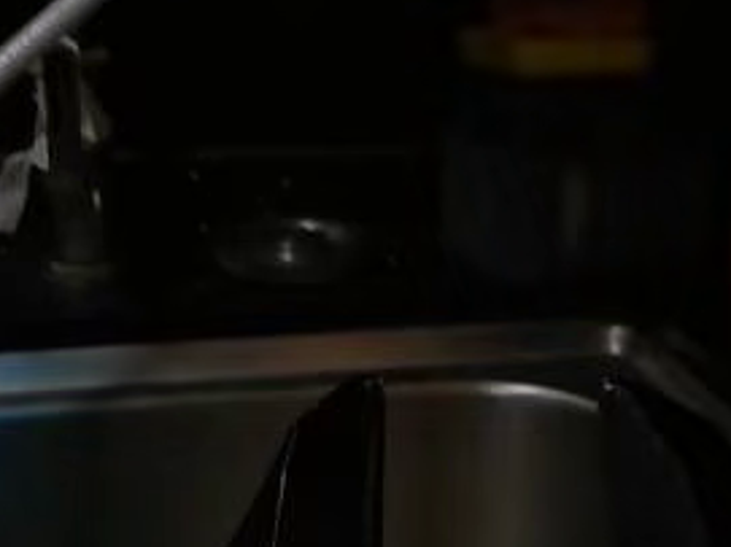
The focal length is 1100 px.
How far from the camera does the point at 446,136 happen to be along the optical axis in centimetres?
55.0

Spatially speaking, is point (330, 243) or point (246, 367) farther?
point (330, 243)

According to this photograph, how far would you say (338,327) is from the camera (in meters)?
0.508

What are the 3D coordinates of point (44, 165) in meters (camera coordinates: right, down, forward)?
(-0.139, -0.047, 0.473)

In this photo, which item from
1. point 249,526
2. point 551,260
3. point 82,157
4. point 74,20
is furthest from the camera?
point 551,260

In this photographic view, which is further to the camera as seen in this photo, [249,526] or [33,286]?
[33,286]

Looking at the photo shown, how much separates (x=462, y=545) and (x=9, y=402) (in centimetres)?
21.5

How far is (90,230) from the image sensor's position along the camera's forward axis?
50.8cm

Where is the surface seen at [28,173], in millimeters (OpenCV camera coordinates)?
(-150, -44, 487)

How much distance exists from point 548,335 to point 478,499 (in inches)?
3.38

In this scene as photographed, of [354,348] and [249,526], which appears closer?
[249,526]

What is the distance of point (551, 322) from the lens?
1.735ft

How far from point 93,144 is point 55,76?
3.3cm

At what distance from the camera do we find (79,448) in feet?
1.560

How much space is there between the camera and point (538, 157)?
51.4cm

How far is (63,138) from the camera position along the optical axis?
469mm

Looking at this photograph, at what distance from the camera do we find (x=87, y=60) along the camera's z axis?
48.6 centimetres

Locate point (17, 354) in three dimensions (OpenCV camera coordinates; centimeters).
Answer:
(-15.3, 3.6, 48.3)

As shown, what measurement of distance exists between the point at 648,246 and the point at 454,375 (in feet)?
0.407

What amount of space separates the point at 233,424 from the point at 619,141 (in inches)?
8.87

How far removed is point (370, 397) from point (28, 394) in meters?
0.402

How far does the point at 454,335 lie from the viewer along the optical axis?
515mm

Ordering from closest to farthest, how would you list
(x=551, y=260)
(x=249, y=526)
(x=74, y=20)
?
(x=249, y=526)
(x=74, y=20)
(x=551, y=260)
